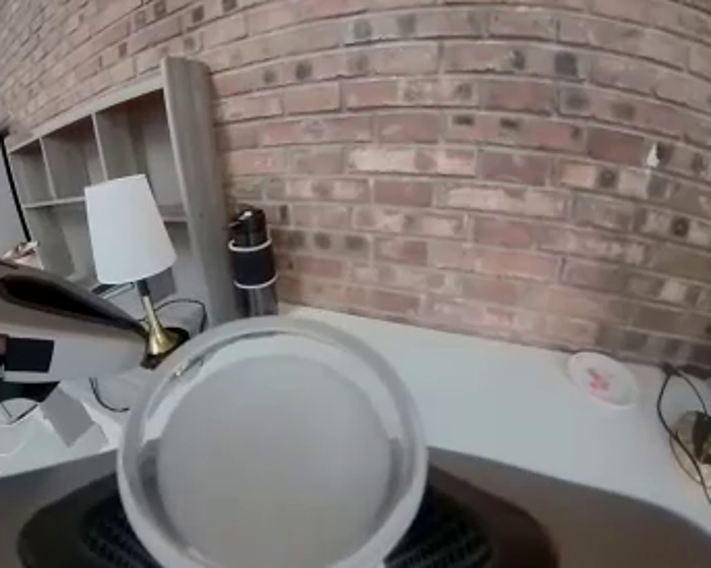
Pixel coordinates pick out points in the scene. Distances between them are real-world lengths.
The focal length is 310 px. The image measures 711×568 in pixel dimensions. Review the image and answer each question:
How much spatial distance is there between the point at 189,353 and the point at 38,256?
1.075 meters

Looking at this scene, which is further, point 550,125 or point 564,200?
point 564,200

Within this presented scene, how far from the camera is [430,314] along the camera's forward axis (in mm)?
684

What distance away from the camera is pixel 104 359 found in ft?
0.422

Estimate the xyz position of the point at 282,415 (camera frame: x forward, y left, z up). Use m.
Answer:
(0.060, 0.014, -0.027)

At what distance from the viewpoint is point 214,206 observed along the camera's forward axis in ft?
2.129

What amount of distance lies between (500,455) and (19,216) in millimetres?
1916

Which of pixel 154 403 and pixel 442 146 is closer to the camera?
pixel 154 403

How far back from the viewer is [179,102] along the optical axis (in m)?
0.500

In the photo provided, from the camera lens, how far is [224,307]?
2.353 ft

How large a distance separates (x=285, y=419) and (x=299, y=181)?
633 mm

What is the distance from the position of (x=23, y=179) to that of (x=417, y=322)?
1.384 meters

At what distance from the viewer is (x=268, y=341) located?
0.226 ft

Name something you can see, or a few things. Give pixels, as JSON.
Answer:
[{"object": "cup", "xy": [274, 461]}]

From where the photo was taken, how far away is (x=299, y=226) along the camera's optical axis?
2.233 feet

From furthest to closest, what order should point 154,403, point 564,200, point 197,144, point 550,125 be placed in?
1. point 197,144
2. point 564,200
3. point 550,125
4. point 154,403

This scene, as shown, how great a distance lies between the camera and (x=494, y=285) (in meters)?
0.620

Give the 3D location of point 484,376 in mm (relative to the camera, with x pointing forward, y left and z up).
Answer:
(568, -240, -166)
